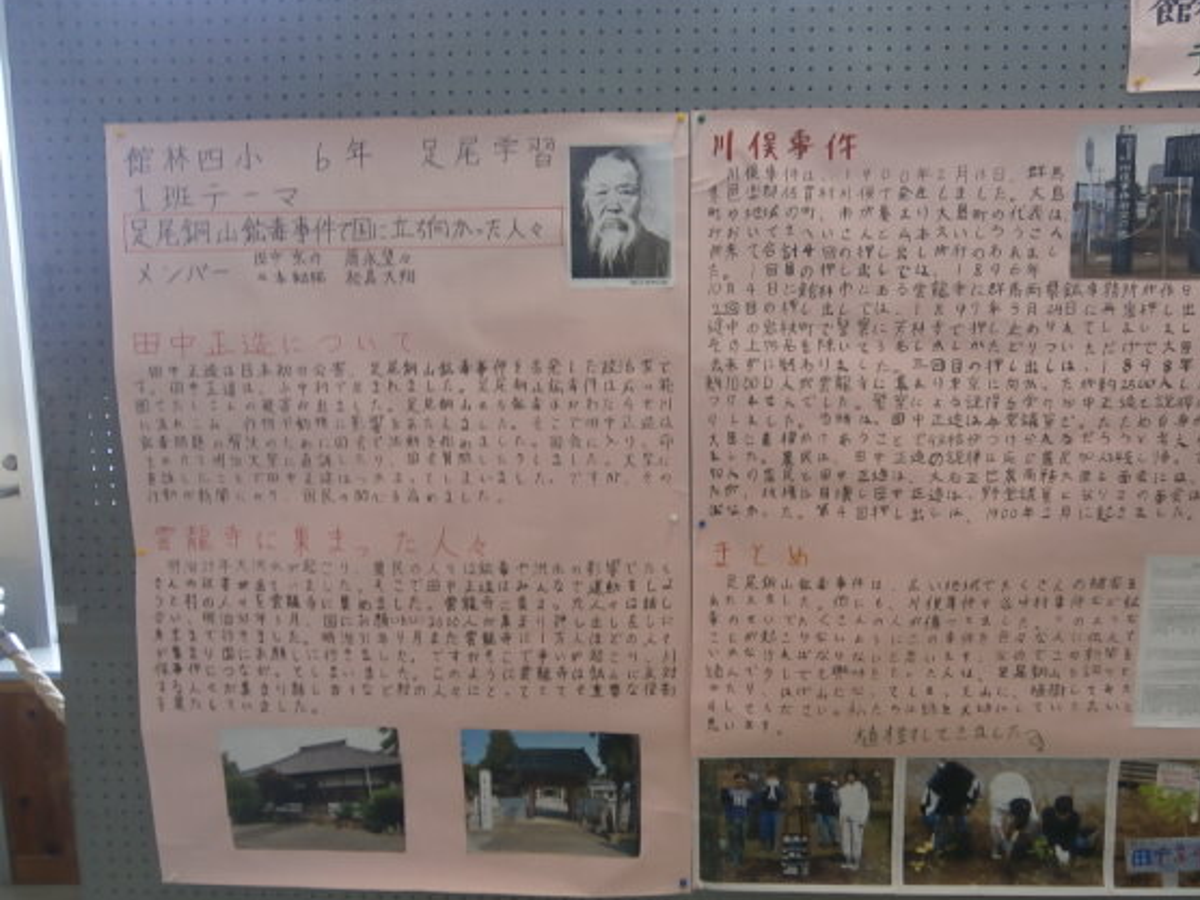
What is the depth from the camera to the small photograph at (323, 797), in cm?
150.4
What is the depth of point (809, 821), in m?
1.477
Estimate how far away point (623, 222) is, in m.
1.378
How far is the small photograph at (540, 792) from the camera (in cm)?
149.1
